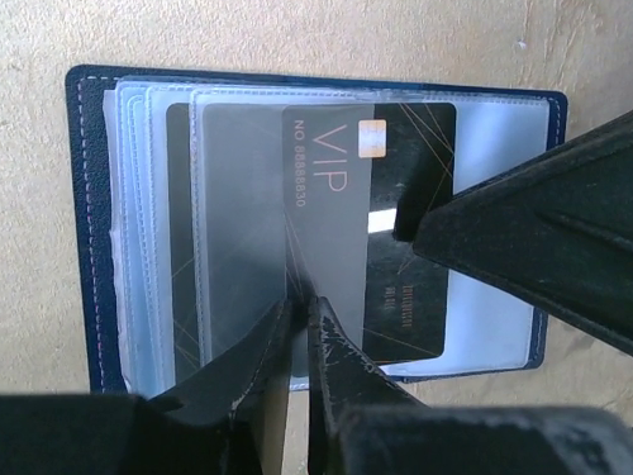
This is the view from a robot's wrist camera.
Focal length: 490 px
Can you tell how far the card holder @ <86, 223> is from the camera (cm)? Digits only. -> 14.0
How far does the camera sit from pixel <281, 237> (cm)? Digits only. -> 14.6
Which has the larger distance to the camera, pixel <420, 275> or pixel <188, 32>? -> pixel <420, 275>
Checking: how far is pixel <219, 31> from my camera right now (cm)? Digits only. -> 13.9
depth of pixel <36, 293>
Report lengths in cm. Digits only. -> 14.3
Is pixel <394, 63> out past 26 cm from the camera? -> No
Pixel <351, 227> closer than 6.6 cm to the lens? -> No
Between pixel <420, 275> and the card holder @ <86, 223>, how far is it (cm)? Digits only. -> 10.3
